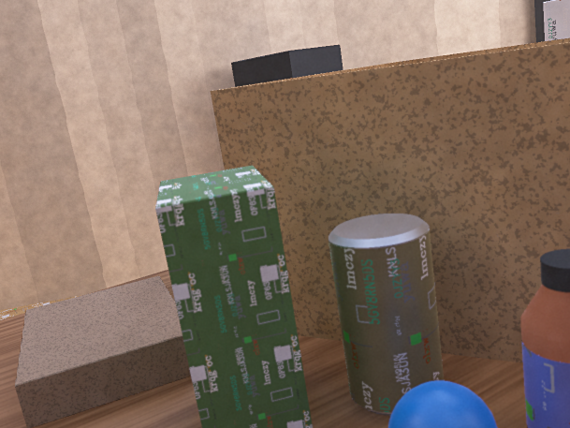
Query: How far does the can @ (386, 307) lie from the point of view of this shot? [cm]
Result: 35.8 cm.
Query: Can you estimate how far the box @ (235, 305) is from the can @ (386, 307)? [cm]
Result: 9.3 cm.
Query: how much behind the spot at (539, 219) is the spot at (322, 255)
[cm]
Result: 10.2 cm.
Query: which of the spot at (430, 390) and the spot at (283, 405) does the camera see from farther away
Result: The spot at (283, 405).
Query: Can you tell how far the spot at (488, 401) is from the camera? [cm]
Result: 37.8 cm.
